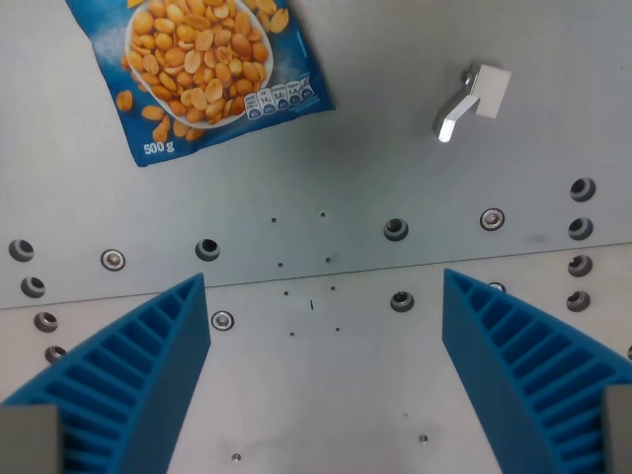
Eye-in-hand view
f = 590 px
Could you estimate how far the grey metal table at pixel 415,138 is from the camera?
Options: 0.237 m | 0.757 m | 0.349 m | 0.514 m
0.514 m
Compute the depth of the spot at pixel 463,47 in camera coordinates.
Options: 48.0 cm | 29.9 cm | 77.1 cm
48.0 cm
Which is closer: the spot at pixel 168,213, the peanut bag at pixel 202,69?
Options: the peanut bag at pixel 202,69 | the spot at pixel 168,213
the peanut bag at pixel 202,69
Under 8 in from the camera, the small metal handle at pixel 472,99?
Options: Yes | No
No
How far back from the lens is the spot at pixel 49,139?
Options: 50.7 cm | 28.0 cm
50.7 cm
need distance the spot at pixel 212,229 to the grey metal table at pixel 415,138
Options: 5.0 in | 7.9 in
7.9 in
